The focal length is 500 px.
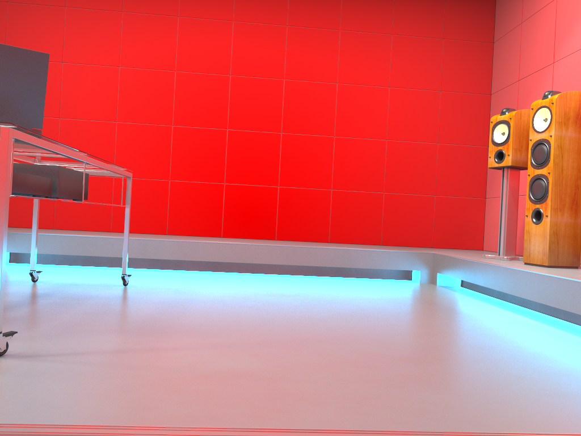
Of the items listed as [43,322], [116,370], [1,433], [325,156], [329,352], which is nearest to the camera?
[1,433]

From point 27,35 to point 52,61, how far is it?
0.31 metres

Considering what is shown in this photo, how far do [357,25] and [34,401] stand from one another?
14.4 feet

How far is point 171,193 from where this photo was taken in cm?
460

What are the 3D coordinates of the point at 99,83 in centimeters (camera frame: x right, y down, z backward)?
(-173, -121, -455)

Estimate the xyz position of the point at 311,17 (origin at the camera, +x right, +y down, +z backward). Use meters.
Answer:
(0.19, -1.87, -4.70)

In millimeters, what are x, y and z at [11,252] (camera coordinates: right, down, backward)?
(-2166, 271, -3909)

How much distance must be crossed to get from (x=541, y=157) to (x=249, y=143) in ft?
8.31

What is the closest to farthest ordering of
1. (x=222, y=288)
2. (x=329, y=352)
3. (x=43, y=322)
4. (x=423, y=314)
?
(x=329, y=352) < (x=43, y=322) < (x=423, y=314) < (x=222, y=288)

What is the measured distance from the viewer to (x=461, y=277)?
3.44 meters

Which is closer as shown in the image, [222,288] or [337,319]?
[337,319]

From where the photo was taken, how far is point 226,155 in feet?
15.2

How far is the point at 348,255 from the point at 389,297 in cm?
83

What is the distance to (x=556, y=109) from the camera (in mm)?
2903

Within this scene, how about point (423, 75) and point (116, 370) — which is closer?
point (116, 370)

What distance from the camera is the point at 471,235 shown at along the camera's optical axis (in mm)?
4830

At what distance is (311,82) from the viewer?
4703mm

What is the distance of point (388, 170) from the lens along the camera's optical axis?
4.76m

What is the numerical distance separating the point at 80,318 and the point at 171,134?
281 centimetres

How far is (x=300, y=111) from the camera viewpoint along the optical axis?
4696 mm

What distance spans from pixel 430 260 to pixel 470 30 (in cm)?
238

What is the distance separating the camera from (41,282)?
299cm

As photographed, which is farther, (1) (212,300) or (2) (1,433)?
(1) (212,300)
